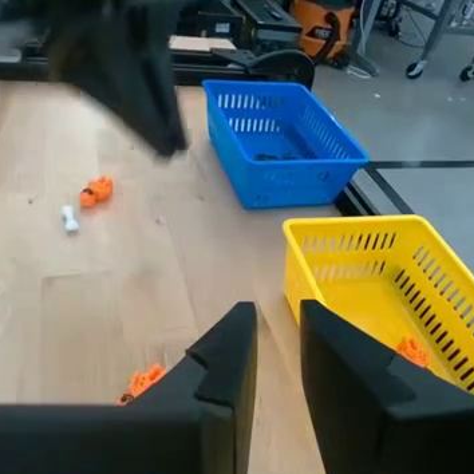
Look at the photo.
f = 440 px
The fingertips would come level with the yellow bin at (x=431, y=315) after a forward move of 0.165m.
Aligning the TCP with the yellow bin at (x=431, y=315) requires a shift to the right.
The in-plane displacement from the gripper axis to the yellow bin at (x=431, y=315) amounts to 0.125m right and 0.095m down.
